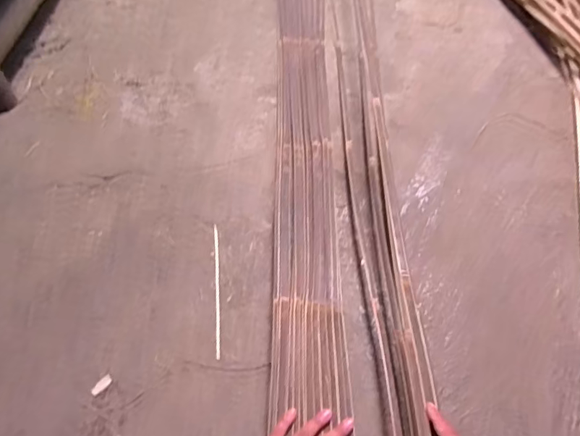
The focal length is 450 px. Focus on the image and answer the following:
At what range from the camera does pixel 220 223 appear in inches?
34.88

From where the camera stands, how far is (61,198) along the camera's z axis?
36.44 inches

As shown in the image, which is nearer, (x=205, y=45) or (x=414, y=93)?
(x=414, y=93)

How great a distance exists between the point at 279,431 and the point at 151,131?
28.30 inches

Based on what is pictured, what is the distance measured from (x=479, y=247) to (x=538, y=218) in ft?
0.430

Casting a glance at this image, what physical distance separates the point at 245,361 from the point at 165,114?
0.620 meters

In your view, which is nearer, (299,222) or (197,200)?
(299,222)

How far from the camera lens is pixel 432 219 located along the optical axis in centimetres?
88.7

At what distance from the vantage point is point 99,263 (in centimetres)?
83.6

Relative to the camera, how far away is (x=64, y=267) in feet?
2.732

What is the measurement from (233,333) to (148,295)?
6.72 inches

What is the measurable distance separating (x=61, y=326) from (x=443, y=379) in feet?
2.082

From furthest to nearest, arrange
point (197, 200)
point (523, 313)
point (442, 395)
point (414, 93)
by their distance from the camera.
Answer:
point (414, 93) > point (197, 200) > point (523, 313) > point (442, 395)

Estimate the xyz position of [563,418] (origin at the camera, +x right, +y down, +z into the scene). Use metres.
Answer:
(0.403, 0.295, 0.666)

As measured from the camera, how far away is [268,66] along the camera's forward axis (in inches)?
44.78

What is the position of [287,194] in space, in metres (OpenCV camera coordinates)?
(-0.005, -0.046, 0.874)

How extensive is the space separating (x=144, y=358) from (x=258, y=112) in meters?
0.595

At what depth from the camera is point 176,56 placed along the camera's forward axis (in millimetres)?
1200

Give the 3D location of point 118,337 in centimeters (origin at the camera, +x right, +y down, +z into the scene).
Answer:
(-28.7, 20.0, 75.7)

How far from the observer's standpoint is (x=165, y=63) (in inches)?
46.71

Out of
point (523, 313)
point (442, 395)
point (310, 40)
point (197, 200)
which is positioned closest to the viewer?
point (442, 395)

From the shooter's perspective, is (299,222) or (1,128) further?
(1,128)

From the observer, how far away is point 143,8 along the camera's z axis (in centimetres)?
132.9
